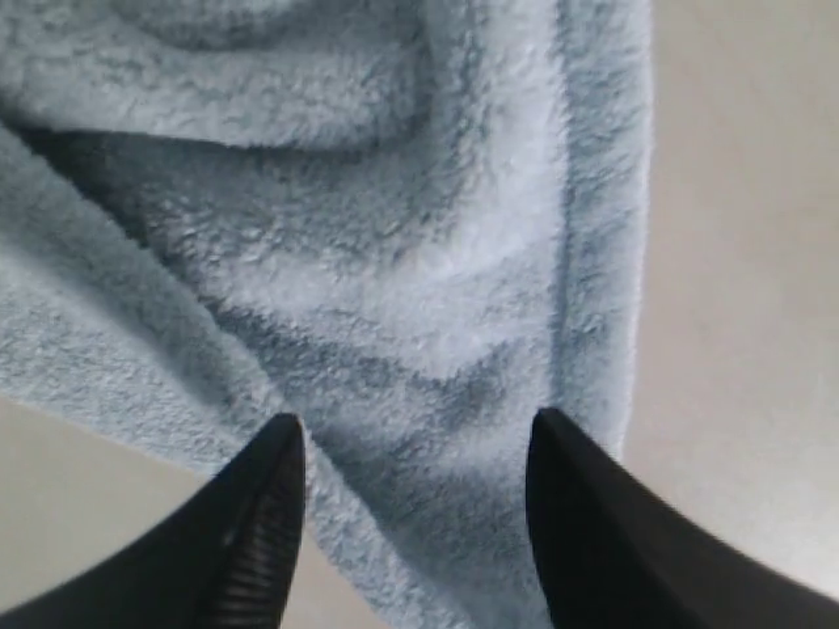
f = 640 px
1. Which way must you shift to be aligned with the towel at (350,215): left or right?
It's left for the towel at (350,215).
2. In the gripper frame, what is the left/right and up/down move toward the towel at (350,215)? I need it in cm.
The gripper should go 1.3 cm left and 3.8 cm up.
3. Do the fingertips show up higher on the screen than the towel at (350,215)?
No.
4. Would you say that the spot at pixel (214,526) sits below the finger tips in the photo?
Yes.
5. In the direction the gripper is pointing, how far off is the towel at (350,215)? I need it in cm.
Close to 3.5 cm.
